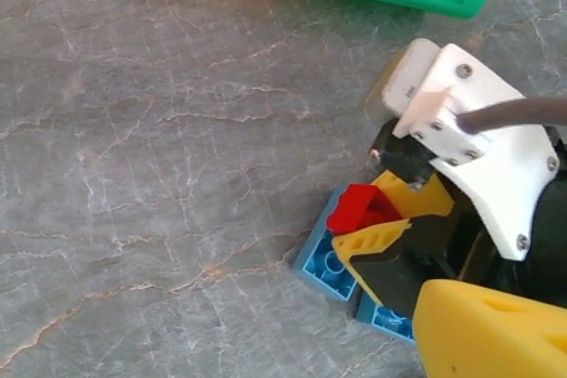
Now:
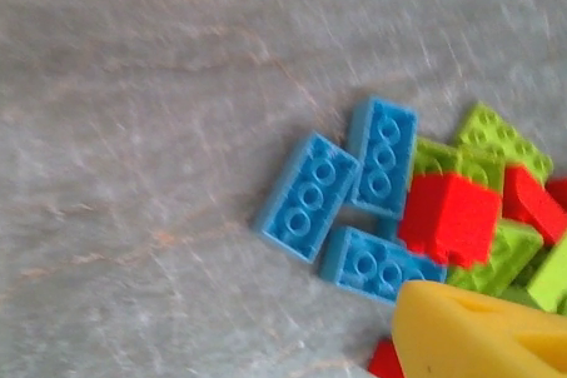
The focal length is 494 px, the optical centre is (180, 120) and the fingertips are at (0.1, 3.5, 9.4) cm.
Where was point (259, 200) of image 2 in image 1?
[300, 242]
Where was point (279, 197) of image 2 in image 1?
[318, 239]
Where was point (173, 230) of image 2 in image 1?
[220, 265]
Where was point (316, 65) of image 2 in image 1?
[352, 122]
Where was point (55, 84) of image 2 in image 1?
[121, 130]
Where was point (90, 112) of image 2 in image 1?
[151, 155]
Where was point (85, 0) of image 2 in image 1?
[150, 59]
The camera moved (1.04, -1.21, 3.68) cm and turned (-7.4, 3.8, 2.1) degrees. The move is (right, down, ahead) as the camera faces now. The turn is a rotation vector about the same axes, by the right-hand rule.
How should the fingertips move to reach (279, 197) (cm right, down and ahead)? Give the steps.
Same point in image 1: (318, 239)
Lens distortion: small
Without the rotation = (318, 239) rotated by (7.4, -3.8, -2.1) degrees = (284, 168)
Parallax in y = 168 - 197 = -29 px
Pixels from centre = 168 - 120 = 48 px
Depth = (focal length * move down - pixels from centre * move ahead) / parallax = (494 * (-1.21) - 48 * 3.68) / (-29) = (-597.74 - 176.64) / (-29) = -774.38 / (-29) = 26.7 cm
Right of the camera = (x - centre x) * depth / focal length = (279 - 180) * 26.7 / 494 = 5.4 cm
Down from the camera = (y - centre y) * depth / focal length = (197 - 120) * 26.7 / 494 = 4.2 cm
Offset = (right, down, depth) - fingertips = (5.4, 4.2, 26.7) - (0.1, 3.5, 9.4) = (5.3, 0.7, 17.3) cm
Would closing now pinch that exact spot? no
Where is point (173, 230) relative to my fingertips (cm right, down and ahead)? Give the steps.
Same point in image 1: (220, 265)
Lens distortion: small
Without the rotation = (220, 265) rotated by (7.4, -3.8, -2.1) degrees = (190, 197)
Parallax in y = 197 - 230 = -33 px
Pixels from centre = 197 - 120 = 77 px
Depth = (focal length * move down - pixels from centre * move ahead) / parallax = (494 * (-1.21) - 77 * 3.68) / (-33) = (-597.74 - 283.36) / (-33) = -881.1 / (-33) = 26.7 cm
Right of the camera = (x - centre x) * depth / focal length = (173 - 180) * 26.7 / 494 = -0.4 cm
Down from the camera = (y - centre y) * depth / focal length = (230 - 120) * 26.7 / 494 = 5.9 cm
Offset = (right, down, depth) - fingertips = (-0.4, 5.9, 26.7) - (0.1, 3.5, 9.4) = (-0.5, 2.4, 17.3) cm
Would closing now pinch that exact spot? no
